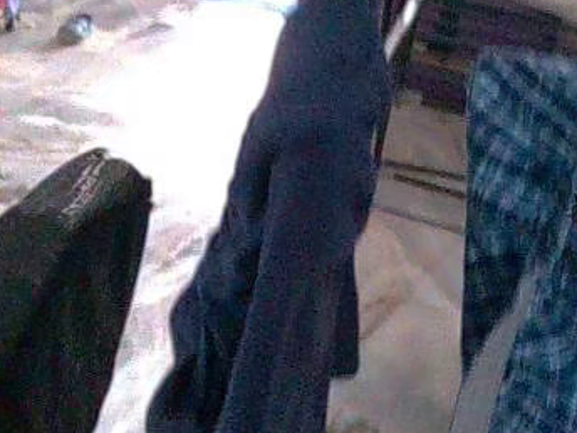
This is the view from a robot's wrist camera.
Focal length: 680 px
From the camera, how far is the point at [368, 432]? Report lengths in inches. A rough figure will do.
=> 40 inches
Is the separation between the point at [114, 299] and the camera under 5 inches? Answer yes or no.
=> Yes
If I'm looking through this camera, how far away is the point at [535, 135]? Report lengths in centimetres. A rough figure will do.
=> 34 centimetres
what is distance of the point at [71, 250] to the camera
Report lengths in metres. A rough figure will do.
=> 0.07 metres
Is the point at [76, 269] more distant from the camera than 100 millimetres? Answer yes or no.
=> No
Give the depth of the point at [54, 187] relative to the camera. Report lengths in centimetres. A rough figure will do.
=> 9 centimetres
